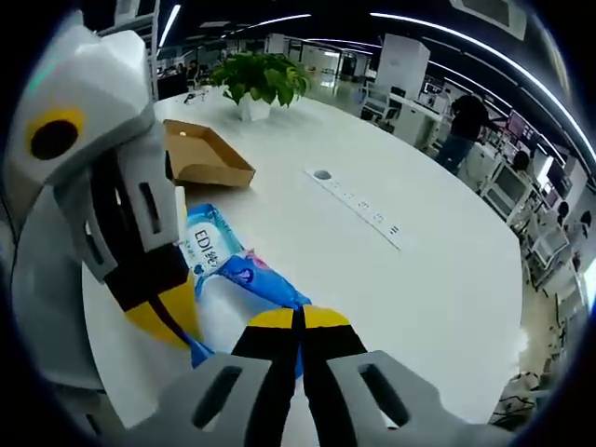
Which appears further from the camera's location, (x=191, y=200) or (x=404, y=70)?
(x=404, y=70)

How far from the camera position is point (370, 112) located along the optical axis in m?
2.740

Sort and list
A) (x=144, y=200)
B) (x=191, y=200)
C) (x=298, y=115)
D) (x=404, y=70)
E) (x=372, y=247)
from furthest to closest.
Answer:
(x=404, y=70)
(x=298, y=115)
(x=191, y=200)
(x=372, y=247)
(x=144, y=200)

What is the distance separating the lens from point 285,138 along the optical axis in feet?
1.949

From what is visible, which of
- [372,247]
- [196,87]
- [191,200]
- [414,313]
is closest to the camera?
[414,313]

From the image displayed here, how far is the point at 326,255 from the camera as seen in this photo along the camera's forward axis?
12.06 inches

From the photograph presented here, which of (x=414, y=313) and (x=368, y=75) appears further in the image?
(x=368, y=75)

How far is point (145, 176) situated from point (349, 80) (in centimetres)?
631.4

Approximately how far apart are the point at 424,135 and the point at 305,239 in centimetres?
315.6

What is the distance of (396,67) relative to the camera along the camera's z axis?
344.8cm

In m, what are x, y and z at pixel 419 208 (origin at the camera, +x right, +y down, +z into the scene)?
(0.303, -0.030, 0.426)

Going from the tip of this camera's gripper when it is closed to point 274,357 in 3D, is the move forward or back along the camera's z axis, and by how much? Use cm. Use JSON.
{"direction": "back", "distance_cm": 6.7}

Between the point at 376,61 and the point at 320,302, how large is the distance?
19.747 ft

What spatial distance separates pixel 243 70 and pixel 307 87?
0.906 feet

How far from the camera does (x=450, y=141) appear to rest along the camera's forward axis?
69.16 inches

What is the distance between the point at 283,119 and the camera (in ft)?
2.382

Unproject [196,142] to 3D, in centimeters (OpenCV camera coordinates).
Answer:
(-28.5, -22.0, 46.7)

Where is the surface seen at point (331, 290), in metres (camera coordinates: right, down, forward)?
(0.046, 0.100, 0.266)

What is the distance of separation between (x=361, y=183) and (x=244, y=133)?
1.370ft

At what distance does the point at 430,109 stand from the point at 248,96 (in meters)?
4.840

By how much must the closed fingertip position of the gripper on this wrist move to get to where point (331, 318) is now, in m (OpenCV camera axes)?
(0.004, -0.008, -0.042)

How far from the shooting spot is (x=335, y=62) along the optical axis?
178.36 inches

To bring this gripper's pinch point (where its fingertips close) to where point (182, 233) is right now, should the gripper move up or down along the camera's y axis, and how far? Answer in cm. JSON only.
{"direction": "up", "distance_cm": 4.9}

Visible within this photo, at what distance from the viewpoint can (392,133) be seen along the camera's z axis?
2.708 meters

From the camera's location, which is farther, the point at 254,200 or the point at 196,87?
the point at 196,87

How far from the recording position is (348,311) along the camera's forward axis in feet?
0.802

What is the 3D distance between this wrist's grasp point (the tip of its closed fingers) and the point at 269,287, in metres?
0.033
